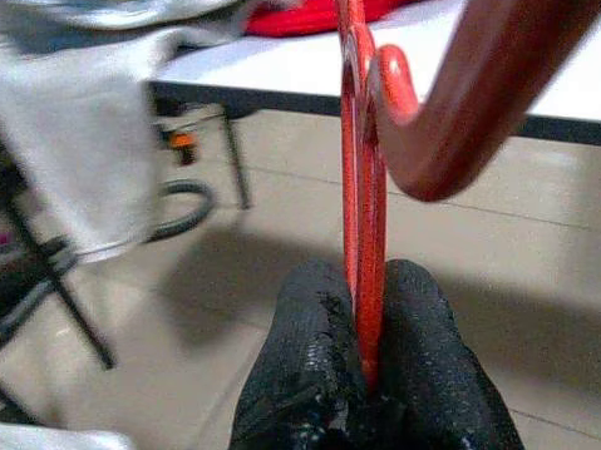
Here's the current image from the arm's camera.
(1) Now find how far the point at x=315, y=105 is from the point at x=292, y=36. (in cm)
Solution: 11.9 cm
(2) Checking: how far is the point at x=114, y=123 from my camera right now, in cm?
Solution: 44.9 cm
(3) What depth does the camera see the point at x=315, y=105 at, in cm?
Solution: 36.4 cm
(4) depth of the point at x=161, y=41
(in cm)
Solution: 42.2 cm
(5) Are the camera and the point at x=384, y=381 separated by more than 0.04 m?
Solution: yes
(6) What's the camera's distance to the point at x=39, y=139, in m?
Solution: 0.487 m
